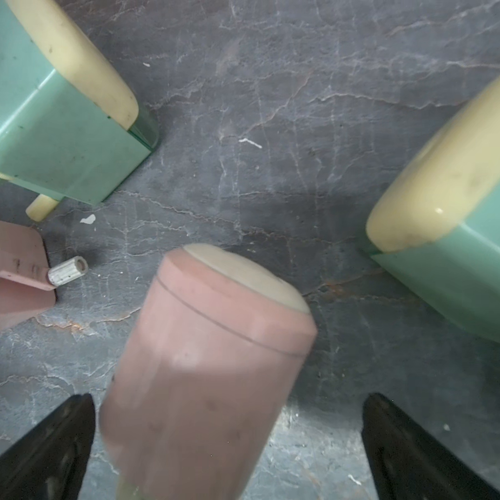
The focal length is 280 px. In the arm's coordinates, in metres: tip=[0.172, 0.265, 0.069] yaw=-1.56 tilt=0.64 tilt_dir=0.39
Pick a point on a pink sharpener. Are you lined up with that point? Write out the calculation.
Pink sharpener: at (207, 359)
Spot straight below the gripper: (228, 408)
Gap right in the image ≈ 0.001 m
Gap up in the image ≈ 0.020 m
Image right, in the arm's axes = (cos(yaw), sin(yaw)) = (cos(-1.56), sin(-1.56)) = (0.011, -1.000)
Image up, in the arm's axes = (-sin(yaw), cos(yaw)) = (1.000, 0.011)
Move = gap right × image right + gap up × image up = 0.001 × (0.011, -1.000) + 0.020 × (1.000, 0.011) = (0.020, -0.001) m
New position = tip + move = (0.172, 0.265) + (0.020, -0.001) = (0.192, 0.264) m
Distance to move = √(0.020² + (-0.001)²) = 0.02002 m
Lined up (within 0.02 m)? 0.02002 ≥ 0.02, so no
